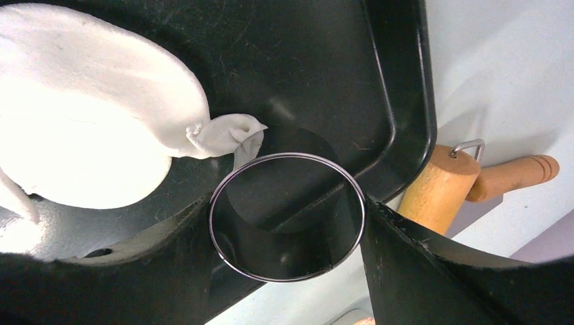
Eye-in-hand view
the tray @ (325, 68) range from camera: 15.2 cm.
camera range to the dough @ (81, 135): 12.0 cm.
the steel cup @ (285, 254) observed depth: 15.0 cm.
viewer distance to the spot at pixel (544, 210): 42.6 cm.
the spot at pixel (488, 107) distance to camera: 22.8 cm.
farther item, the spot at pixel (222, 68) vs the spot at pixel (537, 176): The spot at pixel (537, 176).
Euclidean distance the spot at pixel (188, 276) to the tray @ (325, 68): 11.6 cm.
